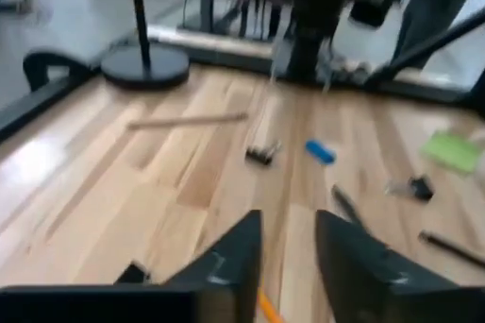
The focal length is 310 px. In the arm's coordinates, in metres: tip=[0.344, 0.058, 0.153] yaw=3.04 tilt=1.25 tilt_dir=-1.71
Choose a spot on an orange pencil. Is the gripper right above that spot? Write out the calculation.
Orange pencil: pixel (274, 316)
Spot straight below the gripper: below the image
Gap right in the image ≈ 0.014 m
Gap up in the image ≈ 0.052 m
Image right, in the arm's axes = (cos(yaw), sin(yaw)) = (cos(3.04), sin(3.04)) = (-0.995, 0.101)
Image up, in the arm's axes = (-sin(yaw), cos(yaw)) = (-0.101, -0.995)
Move = gap right × image right + gap up × image up = 0.014 × (-0.995, 0.101) + 0.052 × (-0.101, -0.995) = (-0.019, -0.050) m
Goal = tip + move = (0.344, 0.058) + (-0.019, -0.050) = (0.325, 0.008) m
Distance to move = √((-0.019)² + (-0.050)²) = 0.053 m
Lined up (within 0.02 m)? 0.053 ≥ 0.02, so no
